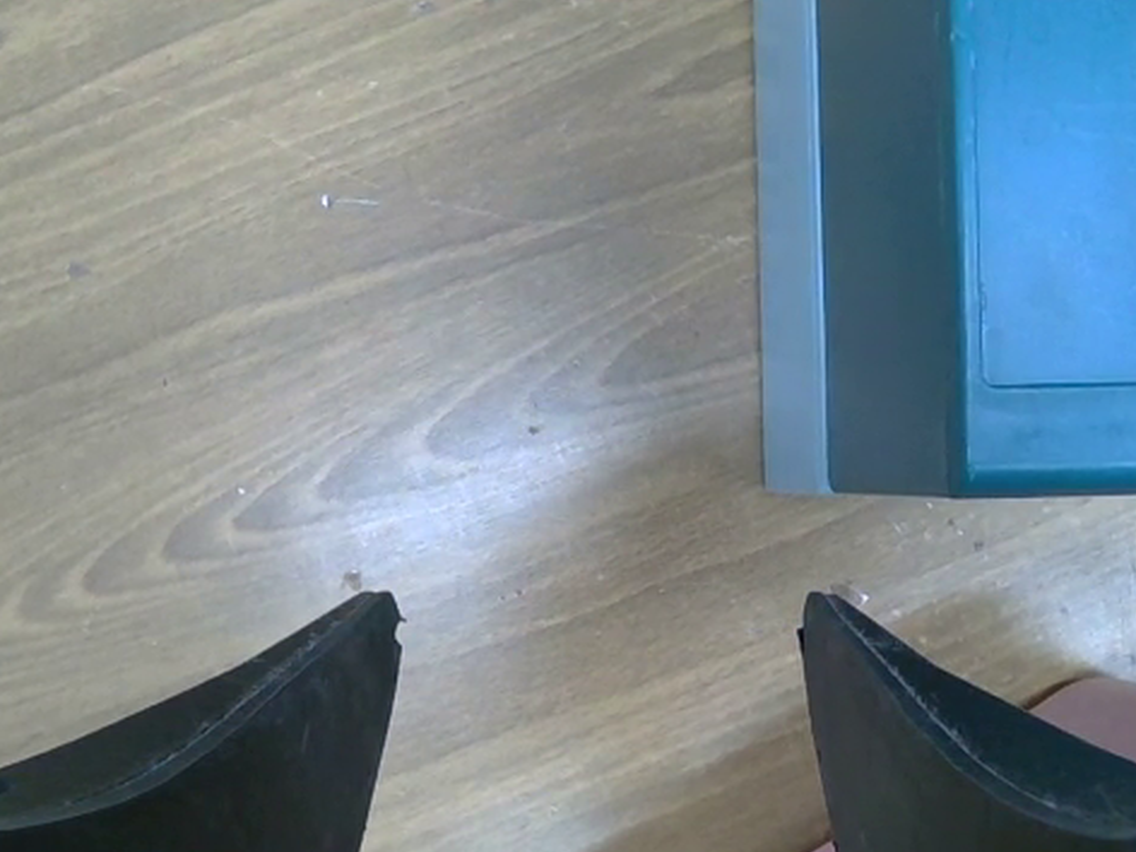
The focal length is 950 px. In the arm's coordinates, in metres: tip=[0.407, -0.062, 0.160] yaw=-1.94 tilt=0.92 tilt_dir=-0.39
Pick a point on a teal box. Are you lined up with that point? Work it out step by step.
Teal box: pixel (1079, 145)
Where the gripper would land if lowered straight down: (602, 576)
Gap right in the picture ~ 0.069 m
Gap up in the picture ~ 0.066 m
Picture right, in the arm's axes = (cos(yaw), sin(yaw)) = (cos(-1.94), sin(-1.94)) = (-0.361, -0.933)
Picture up, in the arm's axes = (-sin(yaw), cos(yaw)) = (0.933, -0.361)
Move = gap right * picture right + gap up * picture up = 0.069 * (-0.361, -0.933) + 0.066 * (0.933, -0.361) = (0.037, -0.088) m
New position = tip + move = (0.407, -0.062) + (0.037, -0.088) = (0.444, -0.150) m
Distance to move = sqrt(0.037**2 + (-0.088)**2) = 0.095 m
Lined up (within 0.02 m)? 0.095 >= 0.02, so no
